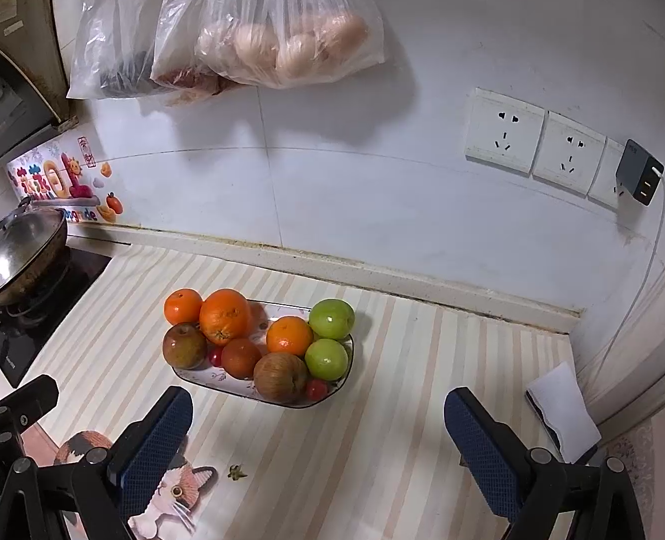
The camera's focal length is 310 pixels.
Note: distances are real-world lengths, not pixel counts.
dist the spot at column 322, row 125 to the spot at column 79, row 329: 58.5 cm.
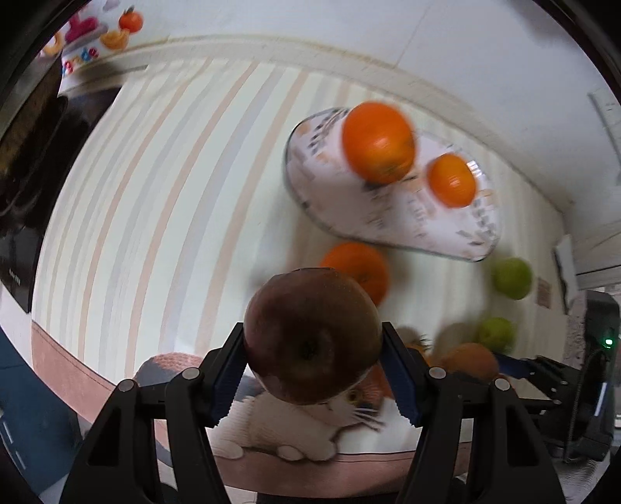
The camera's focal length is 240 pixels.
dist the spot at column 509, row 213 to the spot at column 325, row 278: 42.6 cm.
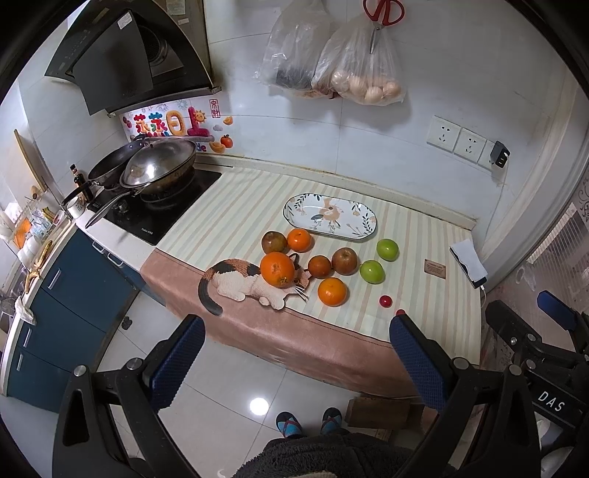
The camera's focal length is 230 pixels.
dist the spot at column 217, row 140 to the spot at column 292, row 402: 129.8 cm.
